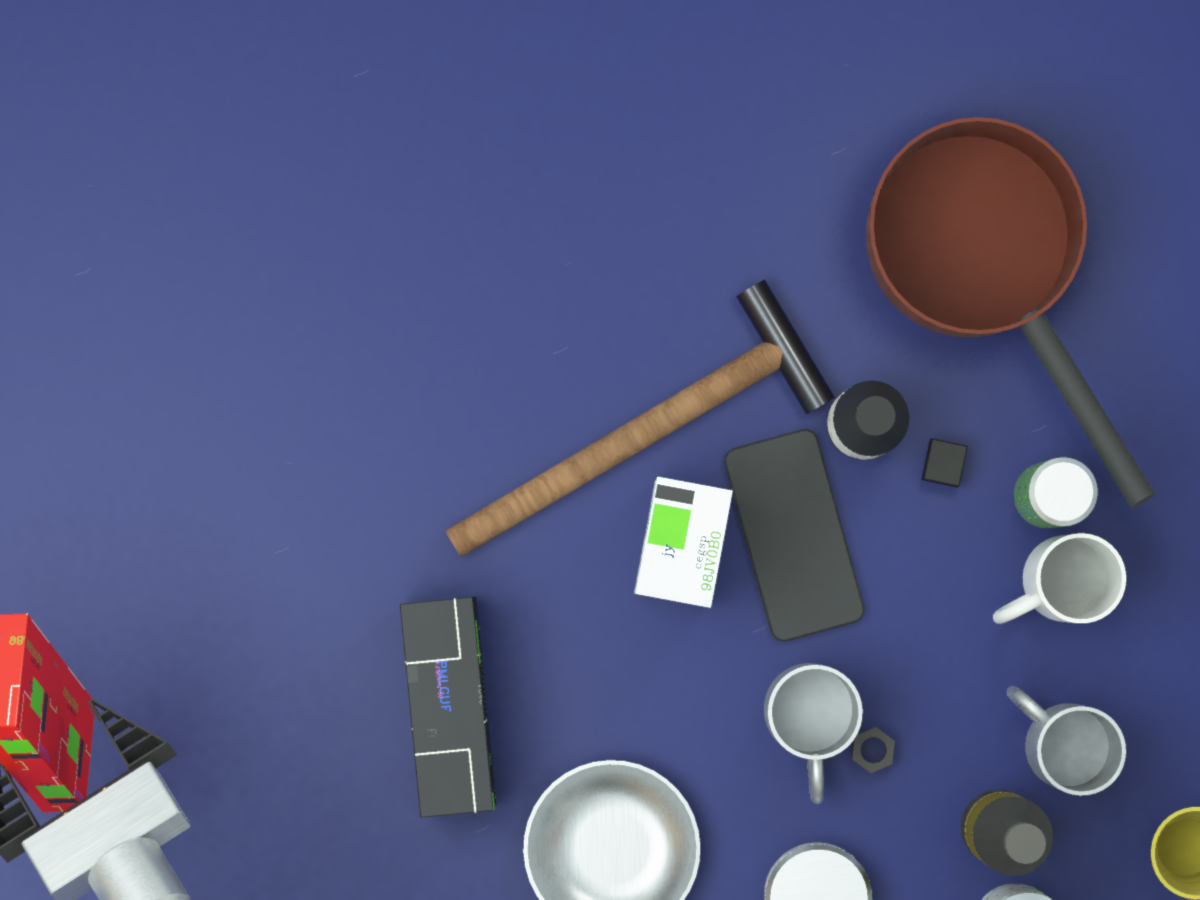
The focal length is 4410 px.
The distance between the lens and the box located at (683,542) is 11.1 feet.
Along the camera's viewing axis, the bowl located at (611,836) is 11.6 feet out.
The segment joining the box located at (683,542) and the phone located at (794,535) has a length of 0.6 feet.
